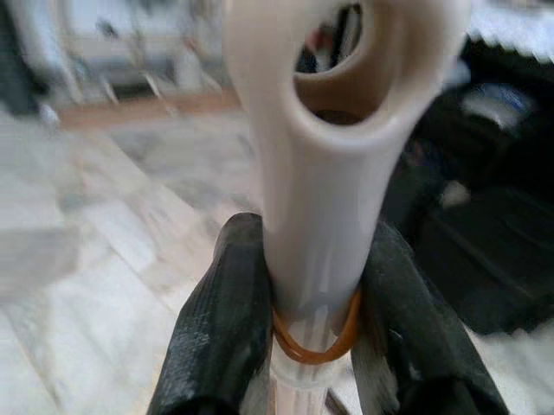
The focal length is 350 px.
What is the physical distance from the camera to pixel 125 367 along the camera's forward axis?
2.754 feet

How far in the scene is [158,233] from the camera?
1.144 metres

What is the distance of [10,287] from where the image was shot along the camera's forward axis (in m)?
0.939

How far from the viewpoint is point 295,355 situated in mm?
77

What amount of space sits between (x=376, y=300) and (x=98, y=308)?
103.3 cm

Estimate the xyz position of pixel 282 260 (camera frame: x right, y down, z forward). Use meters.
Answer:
(0.000, 0.010, 0.065)

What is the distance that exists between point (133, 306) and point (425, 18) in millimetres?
1025

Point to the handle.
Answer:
(320,172)

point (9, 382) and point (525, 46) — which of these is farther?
point (525, 46)

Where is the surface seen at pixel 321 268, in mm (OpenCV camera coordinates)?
(7, 11, 63)

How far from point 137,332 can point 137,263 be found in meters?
0.221

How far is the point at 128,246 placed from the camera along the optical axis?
108.7cm

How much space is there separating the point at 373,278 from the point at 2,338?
1095 millimetres

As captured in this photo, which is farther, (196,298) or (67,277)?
(67,277)

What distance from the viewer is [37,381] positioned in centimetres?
80.3

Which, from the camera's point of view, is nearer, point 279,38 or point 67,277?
point 279,38

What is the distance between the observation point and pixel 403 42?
0.221ft

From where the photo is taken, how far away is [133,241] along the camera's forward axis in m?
1.105
